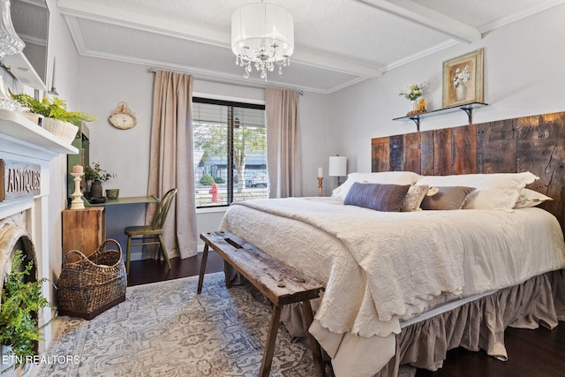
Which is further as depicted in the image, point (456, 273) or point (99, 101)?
point (99, 101)

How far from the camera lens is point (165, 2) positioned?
8.06 ft

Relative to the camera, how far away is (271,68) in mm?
2666

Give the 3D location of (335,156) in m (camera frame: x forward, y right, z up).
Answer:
(4.53, 0.80, 0.48)

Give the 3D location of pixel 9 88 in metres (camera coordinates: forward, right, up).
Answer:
(1.28, -1.17, 0.43)

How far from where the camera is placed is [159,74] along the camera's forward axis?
12.3 feet

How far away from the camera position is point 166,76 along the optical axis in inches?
149

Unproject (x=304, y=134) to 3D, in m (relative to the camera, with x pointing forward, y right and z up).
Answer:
(4.85, 0.35, 0.87)

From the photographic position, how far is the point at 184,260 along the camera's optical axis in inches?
147

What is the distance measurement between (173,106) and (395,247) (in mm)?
3338

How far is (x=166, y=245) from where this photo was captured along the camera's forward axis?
3775 mm

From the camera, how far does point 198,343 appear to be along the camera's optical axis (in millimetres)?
1865

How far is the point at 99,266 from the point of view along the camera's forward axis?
7.30 ft

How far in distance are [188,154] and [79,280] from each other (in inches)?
83.5

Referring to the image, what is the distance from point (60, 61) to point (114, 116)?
3.63 feet

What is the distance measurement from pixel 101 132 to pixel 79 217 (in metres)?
1.48

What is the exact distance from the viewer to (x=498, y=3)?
98.7 inches

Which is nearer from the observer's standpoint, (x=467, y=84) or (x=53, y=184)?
(x=53, y=184)

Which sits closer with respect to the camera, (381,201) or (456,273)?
(456,273)

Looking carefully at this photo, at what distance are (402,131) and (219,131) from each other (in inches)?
98.0

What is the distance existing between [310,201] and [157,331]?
1.62m

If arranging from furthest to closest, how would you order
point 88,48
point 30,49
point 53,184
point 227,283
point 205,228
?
point 205,228 > point 88,48 > point 227,283 > point 53,184 > point 30,49

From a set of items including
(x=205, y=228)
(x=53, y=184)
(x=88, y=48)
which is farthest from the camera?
(x=205, y=228)
